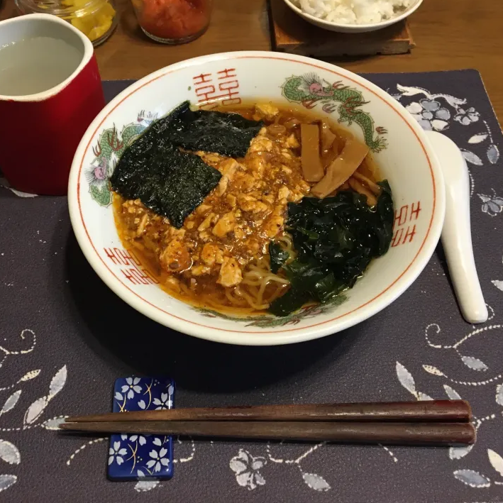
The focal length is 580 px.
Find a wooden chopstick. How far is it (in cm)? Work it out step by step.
Location: (299, 431)
Edges: (60, 426), (474, 434)
Size in pixels = √((474 − 60)² + (434 − 426)²) = 414 px
True size ≈ 20.9 cm
Depth = focal length × true size / size in pixels = 580 × 20.9 / 414 = 29.3 cm
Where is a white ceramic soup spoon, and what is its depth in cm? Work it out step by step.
Location: (459, 229)
Edges: (442, 134), (473, 323)
Size in pixels = √((473 − 442)² + (323 − 134)²) = 192 px
True size ≈ 11.6 cm
Depth = focal length × true size / size in pixels = 580 × 11.6 / 192 = 35.0 cm
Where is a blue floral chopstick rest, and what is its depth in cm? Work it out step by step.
Location: (136, 445)
Edges: (138, 479), (144, 377)
Size in pixels = √((144 − 138)² + (479 − 377)²) = 102 px
True size ≈ 5.3 cm
Depth = focal length × true size / size in pixels = 580 × 5.3 / 102 = 30.1 cm
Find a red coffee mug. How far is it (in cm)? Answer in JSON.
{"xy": [23, 117], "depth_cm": 33.4}
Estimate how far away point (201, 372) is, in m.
0.325
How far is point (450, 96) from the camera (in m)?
0.442
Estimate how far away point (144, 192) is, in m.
0.360
